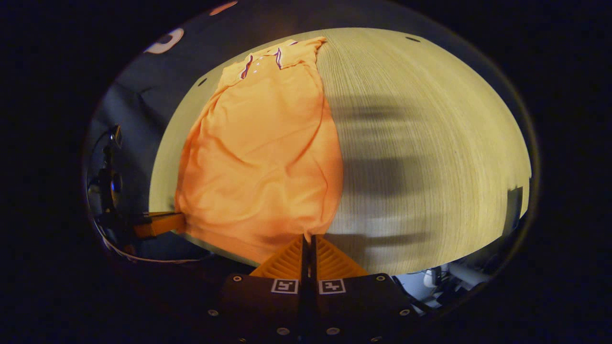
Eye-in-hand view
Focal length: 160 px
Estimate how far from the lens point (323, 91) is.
0.180 m
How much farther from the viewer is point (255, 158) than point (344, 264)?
0.089 m
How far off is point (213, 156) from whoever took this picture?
0.195 m
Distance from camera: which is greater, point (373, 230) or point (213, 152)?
point (213, 152)
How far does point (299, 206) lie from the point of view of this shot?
0.143 m
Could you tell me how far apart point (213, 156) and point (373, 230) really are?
0.228 m
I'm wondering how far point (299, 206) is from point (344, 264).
0.075 m
